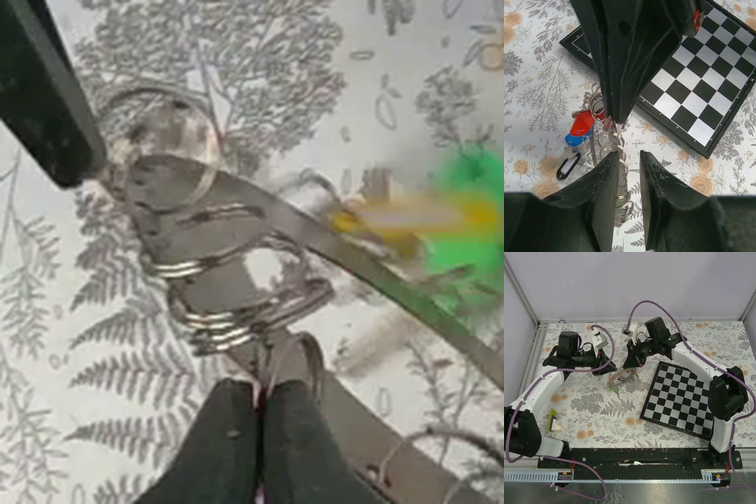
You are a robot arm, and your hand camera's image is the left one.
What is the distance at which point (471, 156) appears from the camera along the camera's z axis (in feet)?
1.08

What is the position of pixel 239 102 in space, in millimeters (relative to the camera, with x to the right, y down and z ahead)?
(-4, -49, 365)

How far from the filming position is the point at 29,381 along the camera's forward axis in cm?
38.1

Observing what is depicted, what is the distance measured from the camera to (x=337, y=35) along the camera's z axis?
354 mm

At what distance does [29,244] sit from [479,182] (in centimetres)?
15.8

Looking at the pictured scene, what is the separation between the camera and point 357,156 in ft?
1.13

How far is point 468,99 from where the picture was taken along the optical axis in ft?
1.09

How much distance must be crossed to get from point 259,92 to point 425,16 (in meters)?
0.06

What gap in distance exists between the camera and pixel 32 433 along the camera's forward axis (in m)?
0.38

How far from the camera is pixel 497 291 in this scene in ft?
1.05

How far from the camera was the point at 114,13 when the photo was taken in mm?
391

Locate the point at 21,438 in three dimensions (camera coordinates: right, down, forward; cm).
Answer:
(-7.8, 6.3, 37.9)

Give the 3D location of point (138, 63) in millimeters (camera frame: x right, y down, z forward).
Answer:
(-39, -64, 383)

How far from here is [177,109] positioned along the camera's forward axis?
0.37 m
